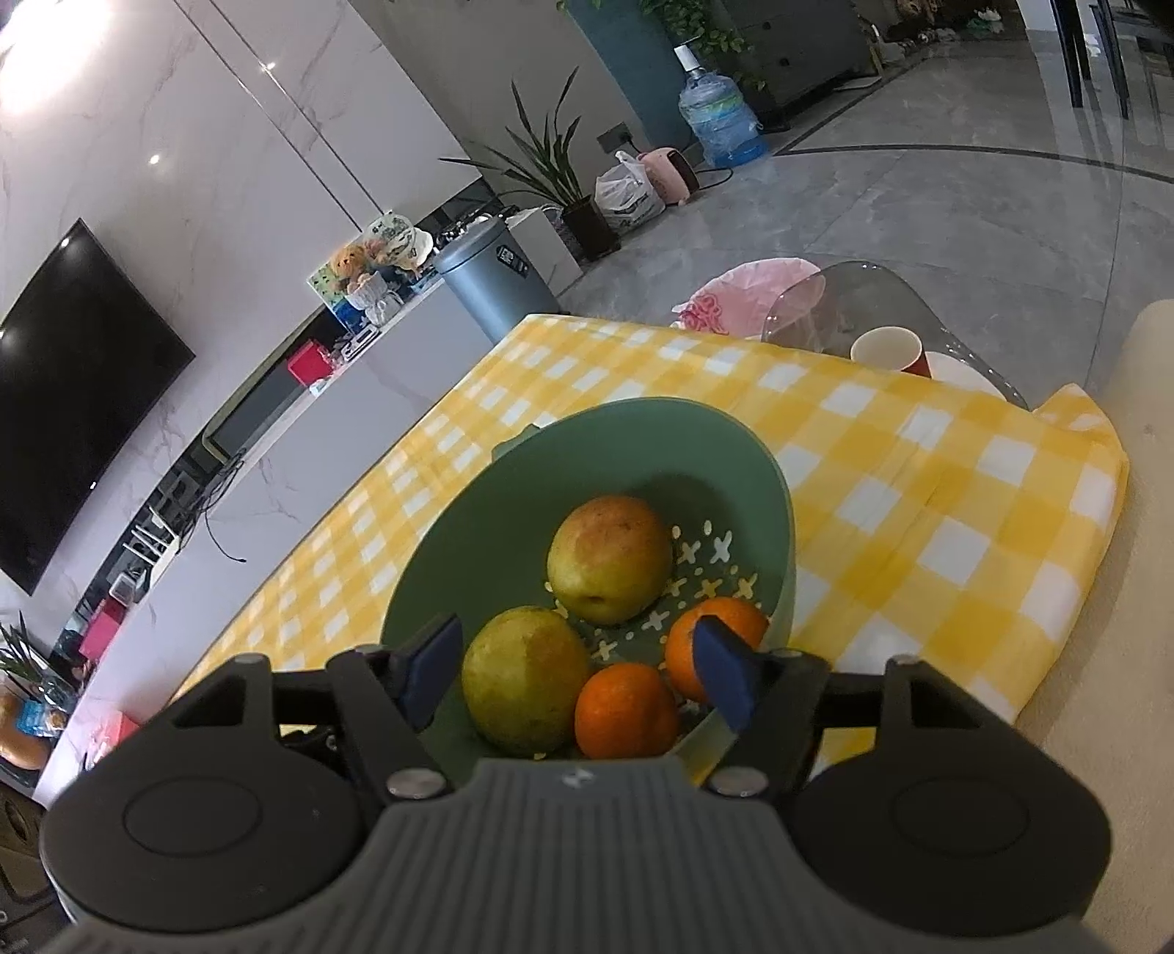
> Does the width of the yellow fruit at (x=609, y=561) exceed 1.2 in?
Yep.
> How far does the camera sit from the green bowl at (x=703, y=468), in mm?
That's 251 mm.
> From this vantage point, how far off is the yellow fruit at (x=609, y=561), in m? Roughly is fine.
0.24 m or so.
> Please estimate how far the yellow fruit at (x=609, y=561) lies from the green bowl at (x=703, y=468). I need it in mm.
Looks like 61 mm.
